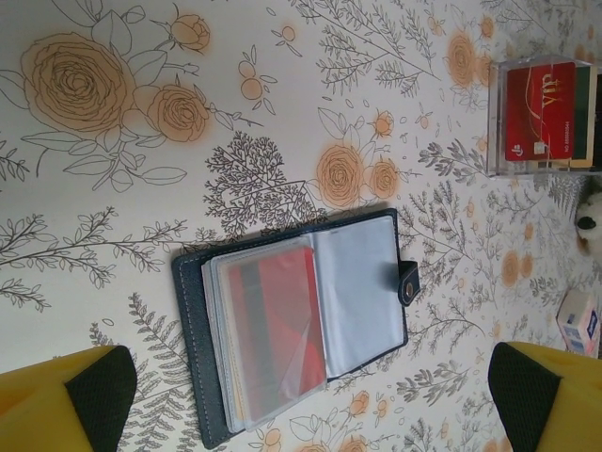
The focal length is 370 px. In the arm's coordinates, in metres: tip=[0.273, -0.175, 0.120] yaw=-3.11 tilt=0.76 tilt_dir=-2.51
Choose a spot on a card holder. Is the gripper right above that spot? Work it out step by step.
Card holder: pixel (186, 267)
Spot straight below the gripper: (177, 292)
Gap right in the image ≈ 0.005 m
Gap up in the image ≈ 0.012 m
Image right, in the arm's axes = (cos(yaw), sin(yaw)) = (cos(-3.11), sin(-3.11)) = (-1.000, -0.032)
Image up, in the arm's axes = (-sin(yaw), cos(yaw)) = (0.032, -1.000)
Move = gap right × image right + gap up × image up = 0.005 × (-1.000, -0.032) + 0.012 × (0.032, -1.000) = (-0.005, -0.012) m
Target = tip + move = (0.273, -0.175) + (-0.005, -0.012) = (0.268, -0.187) m
Length of the move = √((-0.005)² + (-0.012)²) = 0.013 m
Lined up (within 0.02 m)? 0.013 < 0.02, so yes
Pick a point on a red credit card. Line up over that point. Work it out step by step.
Red credit card: pixel (540, 101)
Spot straight below the gripper: (177, 292)
Gap right in the image ≈ 0.324 m
Gap up in the image ≈ 0.133 m
Image right, in the arm's axes = (cos(yaw), sin(yaw)) = (cos(-3.11), sin(-3.11)) = (-1.000, -0.032)
Image up, in the arm's axes = (-sin(yaw), cos(yaw)) = (0.032, -1.000)
Move = gap right × image right + gap up × image up = 0.324 × (-1.000, -0.032) + 0.133 × (0.032, -1.000) = (-0.320, -0.143) m
Target = tip + move = (0.273, -0.175) + (-0.320, -0.143) = (-0.047, -0.318) m
Length of the move = √((-0.320)² + (-0.143)²) = 0.350 m
Lined up before the move (within 0.02 m)? 0.350 ≥ 0.02, so no
